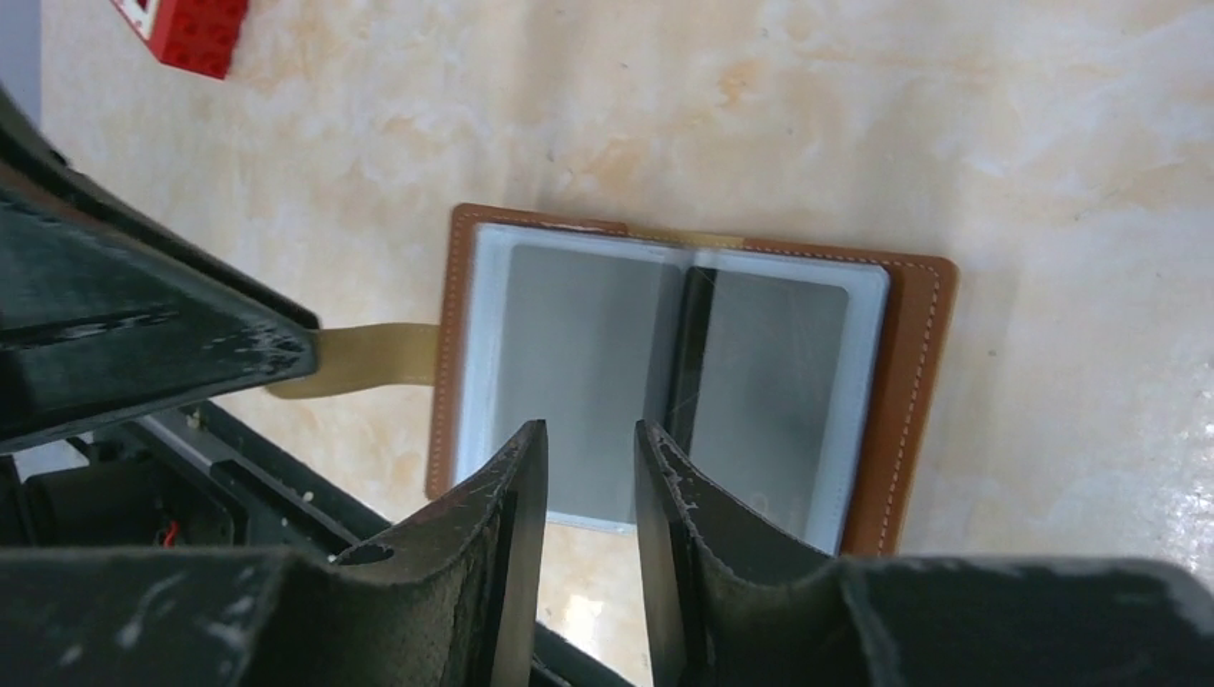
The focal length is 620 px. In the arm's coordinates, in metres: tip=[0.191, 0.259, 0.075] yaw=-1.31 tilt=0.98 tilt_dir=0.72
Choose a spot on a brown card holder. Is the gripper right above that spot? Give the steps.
Brown card holder: pixel (921, 294)
Where the gripper would land: (677, 412)
Offset right in the picture: about 0.066 m
Offset up in the picture: about 0.034 m
Picture right, in the arm's axes = (cos(yaw), sin(yaw)) = (cos(-1.31), sin(-1.31)) = (0.258, -0.966)
Picture up, in the arm's axes = (-sin(yaw), cos(yaw)) = (0.966, 0.258)
Move = offset right * picture right + offset up * picture up = 0.066 * (0.258, -0.966) + 0.034 * (0.966, 0.258) = (0.050, -0.055) m
Goal = tip + move = (0.191, 0.259) + (0.050, -0.055) = (0.241, 0.204) m
Length of the move = sqrt(0.050^2 + (-0.055)^2) = 0.074 m
Lined up (within 0.02 m)? 0.074 >= 0.02, so no
